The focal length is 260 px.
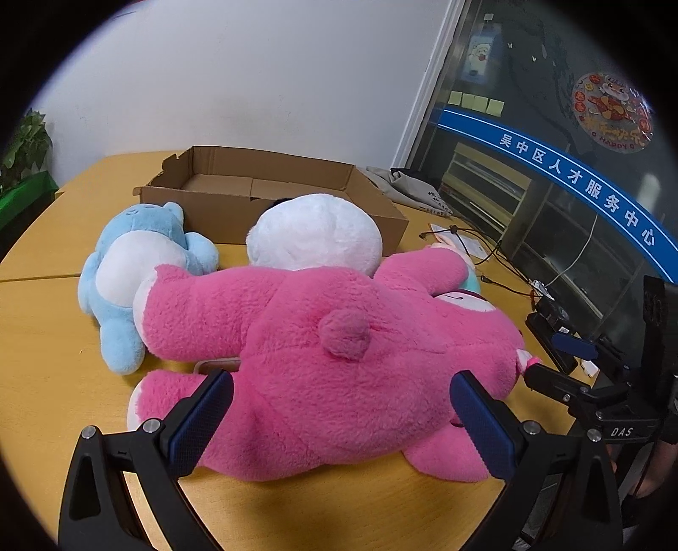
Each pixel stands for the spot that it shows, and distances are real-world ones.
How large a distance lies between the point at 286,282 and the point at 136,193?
1.019 feet

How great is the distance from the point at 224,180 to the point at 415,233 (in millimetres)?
501

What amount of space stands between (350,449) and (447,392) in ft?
0.27

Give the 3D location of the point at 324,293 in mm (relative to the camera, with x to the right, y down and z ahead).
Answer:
(-9, 0, 146)

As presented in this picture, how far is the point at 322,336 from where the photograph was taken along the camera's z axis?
0.405ft

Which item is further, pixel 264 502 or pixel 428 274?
pixel 428 274

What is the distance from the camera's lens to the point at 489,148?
31.27 inches

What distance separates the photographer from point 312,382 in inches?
4.81

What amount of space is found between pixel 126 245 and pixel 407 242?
1.749 ft

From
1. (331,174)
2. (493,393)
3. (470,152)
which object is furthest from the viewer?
(470,152)

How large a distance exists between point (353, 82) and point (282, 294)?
108.3 cm

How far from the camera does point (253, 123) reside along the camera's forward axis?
81.1 centimetres

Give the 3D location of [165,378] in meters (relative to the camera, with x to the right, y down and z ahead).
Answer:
(-0.111, 0.054, 0.131)

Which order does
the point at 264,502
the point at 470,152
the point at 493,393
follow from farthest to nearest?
the point at 470,152, the point at 493,393, the point at 264,502

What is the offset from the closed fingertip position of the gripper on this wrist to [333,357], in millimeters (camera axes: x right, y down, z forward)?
(-4, -3, -5)

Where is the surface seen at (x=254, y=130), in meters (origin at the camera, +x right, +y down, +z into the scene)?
(-0.339, -0.634, 0.834)

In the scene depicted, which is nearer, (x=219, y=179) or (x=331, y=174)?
(x=219, y=179)

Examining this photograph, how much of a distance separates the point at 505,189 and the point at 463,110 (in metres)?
0.44

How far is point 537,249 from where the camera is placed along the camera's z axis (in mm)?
689

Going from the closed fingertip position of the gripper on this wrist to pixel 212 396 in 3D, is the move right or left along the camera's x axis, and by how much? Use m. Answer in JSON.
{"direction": "left", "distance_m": 0.050}

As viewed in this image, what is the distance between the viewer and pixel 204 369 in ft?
0.64

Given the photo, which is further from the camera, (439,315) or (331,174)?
(331,174)

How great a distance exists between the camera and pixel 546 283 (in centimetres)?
66.8

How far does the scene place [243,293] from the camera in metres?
0.16

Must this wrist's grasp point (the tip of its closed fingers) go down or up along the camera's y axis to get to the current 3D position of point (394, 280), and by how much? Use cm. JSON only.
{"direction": "up", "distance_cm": 4.6}

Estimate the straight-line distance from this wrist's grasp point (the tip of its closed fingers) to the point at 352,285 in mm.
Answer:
48

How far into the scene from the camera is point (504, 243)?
81.0 cm
